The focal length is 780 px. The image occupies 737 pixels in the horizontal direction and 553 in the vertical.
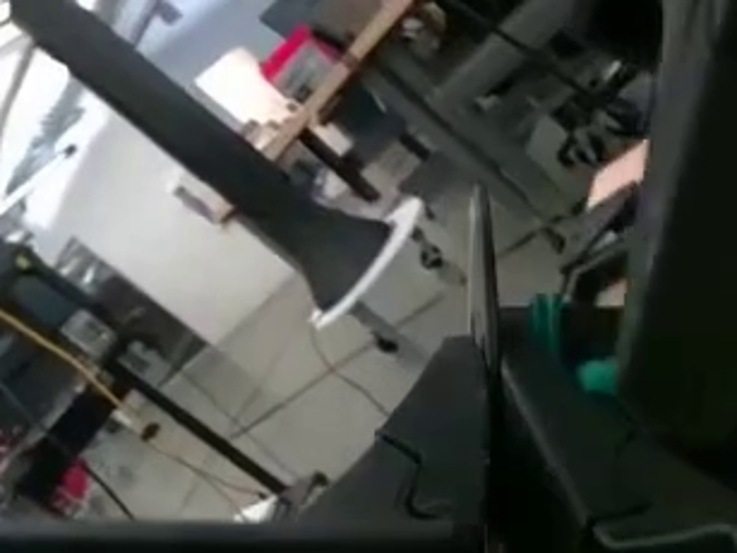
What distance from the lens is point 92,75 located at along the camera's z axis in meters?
1.680

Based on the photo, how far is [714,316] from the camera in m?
0.070

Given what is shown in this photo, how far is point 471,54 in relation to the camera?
7.396ft

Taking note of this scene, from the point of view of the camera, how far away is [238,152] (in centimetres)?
172.7

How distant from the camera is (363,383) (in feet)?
10.726

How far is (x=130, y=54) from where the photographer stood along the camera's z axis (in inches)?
66.38

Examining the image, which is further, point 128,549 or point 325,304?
point 325,304

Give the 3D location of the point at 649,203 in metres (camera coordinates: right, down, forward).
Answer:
(0.029, -0.008, 0.079)

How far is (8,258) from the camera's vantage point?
93.15 inches

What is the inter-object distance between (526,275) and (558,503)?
8.742 ft

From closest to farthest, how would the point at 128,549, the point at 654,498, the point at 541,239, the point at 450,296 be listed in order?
the point at 128,549 → the point at 654,498 → the point at 541,239 → the point at 450,296

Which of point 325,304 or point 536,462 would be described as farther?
point 325,304

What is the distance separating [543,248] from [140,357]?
141.3cm

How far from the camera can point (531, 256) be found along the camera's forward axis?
2.732 m

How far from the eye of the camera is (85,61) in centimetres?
166.7

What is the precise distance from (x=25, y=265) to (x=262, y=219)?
988mm

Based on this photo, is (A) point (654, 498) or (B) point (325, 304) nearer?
(A) point (654, 498)

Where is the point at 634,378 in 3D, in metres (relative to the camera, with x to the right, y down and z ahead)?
(0.026, 0.010, 0.074)

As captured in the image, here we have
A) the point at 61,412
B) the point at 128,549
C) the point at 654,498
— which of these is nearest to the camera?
the point at 128,549

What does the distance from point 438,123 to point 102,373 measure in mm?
1291

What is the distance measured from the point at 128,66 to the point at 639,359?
5.741 feet

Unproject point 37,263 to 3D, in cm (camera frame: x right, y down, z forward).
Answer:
(-98.7, -4.3, 238.5)

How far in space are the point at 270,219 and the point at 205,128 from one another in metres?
0.244
